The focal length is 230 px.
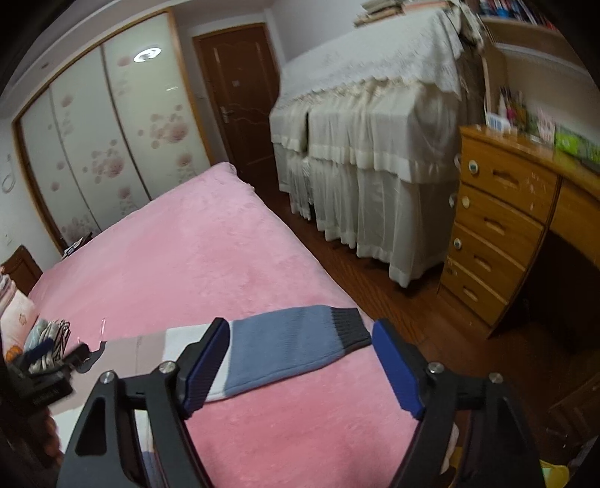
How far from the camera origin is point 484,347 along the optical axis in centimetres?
65.1

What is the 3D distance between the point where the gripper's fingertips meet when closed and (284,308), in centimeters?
25.7

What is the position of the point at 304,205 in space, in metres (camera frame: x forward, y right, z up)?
(1.557, 0.024, 0.367)

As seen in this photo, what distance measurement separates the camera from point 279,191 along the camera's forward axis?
7.425ft

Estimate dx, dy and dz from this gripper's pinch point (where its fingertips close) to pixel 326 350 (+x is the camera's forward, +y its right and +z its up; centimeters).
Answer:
(16.9, 3.4, -9.0)

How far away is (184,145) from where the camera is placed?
1.76 meters

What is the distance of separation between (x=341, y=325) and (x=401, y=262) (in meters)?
0.69

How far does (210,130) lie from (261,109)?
0.69m

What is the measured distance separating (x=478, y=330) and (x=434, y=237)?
1.465 feet

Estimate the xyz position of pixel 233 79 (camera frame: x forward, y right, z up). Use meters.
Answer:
(2.027, -0.811, 2.138)

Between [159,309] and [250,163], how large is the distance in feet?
8.78

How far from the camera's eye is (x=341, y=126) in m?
0.87

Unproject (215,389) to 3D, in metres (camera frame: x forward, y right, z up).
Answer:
(0.280, -0.126, -0.192)

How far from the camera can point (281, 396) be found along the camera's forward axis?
0.855ft

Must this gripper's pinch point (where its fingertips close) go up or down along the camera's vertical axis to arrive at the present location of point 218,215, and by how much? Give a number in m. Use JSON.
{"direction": "up", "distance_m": 0.179}

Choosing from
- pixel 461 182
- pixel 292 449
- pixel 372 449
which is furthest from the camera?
pixel 461 182

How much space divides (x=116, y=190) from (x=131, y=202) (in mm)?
221

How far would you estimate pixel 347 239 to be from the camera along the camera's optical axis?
1201 millimetres

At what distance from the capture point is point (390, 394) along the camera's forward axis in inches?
9.12

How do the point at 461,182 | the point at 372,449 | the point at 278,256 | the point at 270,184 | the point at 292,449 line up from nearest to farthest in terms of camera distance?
the point at 372,449 < the point at 292,449 < the point at 278,256 < the point at 461,182 < the point at 270,184

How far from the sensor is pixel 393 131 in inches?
25.15

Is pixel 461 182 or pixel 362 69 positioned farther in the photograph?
pixel 362 69

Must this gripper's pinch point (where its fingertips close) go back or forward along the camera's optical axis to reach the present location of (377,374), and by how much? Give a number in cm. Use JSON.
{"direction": "forward", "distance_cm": 13.0}

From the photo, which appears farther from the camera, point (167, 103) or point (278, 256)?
point (167, 103)

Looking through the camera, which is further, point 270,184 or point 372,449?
point 270,184

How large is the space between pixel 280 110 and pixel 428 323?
1.71 meters

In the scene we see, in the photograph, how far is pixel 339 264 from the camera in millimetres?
1260
